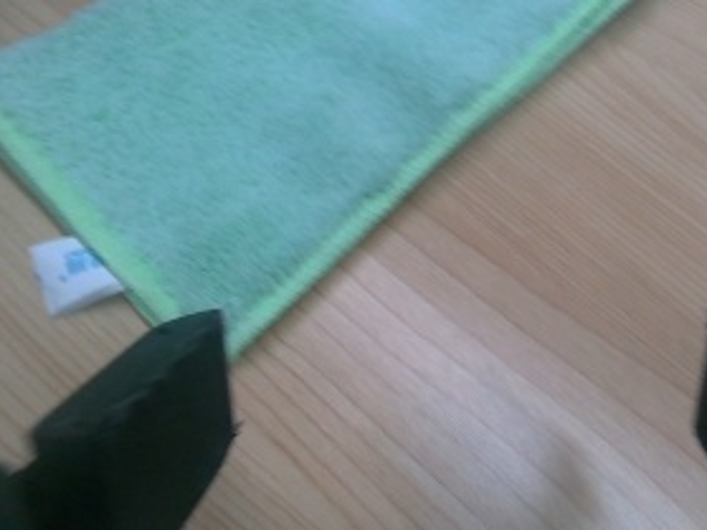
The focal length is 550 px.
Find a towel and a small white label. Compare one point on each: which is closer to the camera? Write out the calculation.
Towel: pixel (219, 130), depth ≈ 17.0 cm
Small white label: pixel (77, 282), depth ≈ 14.4 cm
Compare the depths: 14.4 < 17.0
Closer to the camera: small white label
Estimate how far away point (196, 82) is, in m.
0.18
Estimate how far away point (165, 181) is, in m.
0.16
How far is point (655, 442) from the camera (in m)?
0.14
